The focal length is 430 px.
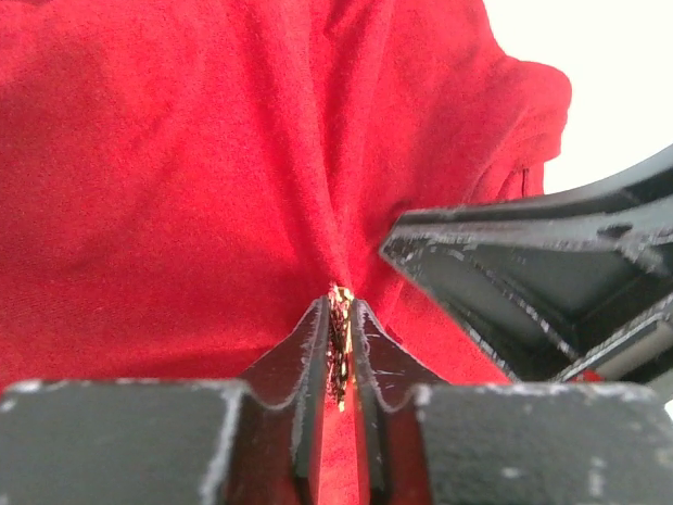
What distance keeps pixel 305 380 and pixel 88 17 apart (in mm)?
105

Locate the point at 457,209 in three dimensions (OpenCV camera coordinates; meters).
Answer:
(0.048, -0.017, 0.168)

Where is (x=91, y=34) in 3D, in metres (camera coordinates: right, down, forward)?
(-0.062, -0.055, 0.108)

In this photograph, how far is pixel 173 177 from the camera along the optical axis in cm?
12.9

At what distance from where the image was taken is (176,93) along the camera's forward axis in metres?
0.125

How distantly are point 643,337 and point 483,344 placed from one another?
2.02 inches

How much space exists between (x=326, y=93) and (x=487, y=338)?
0.363 feet

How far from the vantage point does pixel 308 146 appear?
14.4 centimetres

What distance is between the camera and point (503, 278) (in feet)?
0.506

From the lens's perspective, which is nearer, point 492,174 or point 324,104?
point 324,104

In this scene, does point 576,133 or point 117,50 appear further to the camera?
point 576,133

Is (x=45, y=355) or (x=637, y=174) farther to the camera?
(x=637, y=174)

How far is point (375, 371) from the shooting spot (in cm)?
8.4

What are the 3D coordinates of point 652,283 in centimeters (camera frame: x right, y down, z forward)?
(9.8, 1.0, 12.8)

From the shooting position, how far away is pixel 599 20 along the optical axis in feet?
0.874

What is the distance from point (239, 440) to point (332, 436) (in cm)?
15.0

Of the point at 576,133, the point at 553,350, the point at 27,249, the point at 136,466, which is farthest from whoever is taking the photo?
the point at 576,133

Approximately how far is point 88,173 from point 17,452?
0.328 feet

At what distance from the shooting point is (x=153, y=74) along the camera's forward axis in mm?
120

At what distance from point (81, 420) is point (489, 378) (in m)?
0.240

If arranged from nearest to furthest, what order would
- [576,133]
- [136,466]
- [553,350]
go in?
1. [136,466]
2. [553,350]
3. [576,133]

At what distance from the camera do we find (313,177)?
147 millimetres

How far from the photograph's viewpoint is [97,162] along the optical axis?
4.54 inches
